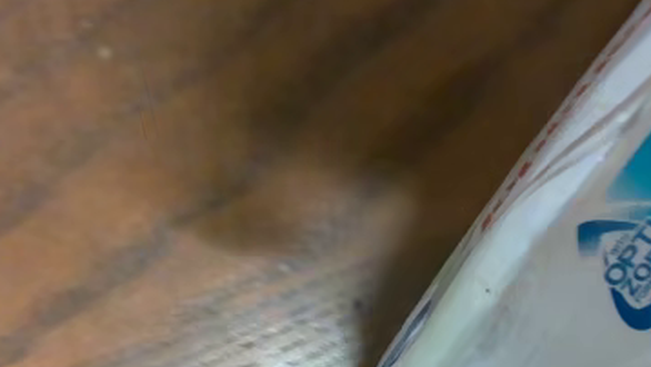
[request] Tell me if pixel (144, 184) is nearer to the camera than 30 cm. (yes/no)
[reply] Yes.
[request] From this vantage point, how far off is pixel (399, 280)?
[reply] 12.5 cm from the camera.
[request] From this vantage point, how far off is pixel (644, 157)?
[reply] The camera is 6.6 cm from pixel (644, 157).
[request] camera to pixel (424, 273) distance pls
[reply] Around 12.4 cm.
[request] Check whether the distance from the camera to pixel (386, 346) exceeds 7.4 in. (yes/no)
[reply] No.
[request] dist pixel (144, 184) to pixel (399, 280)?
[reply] About 5.9 cm, straight-line.
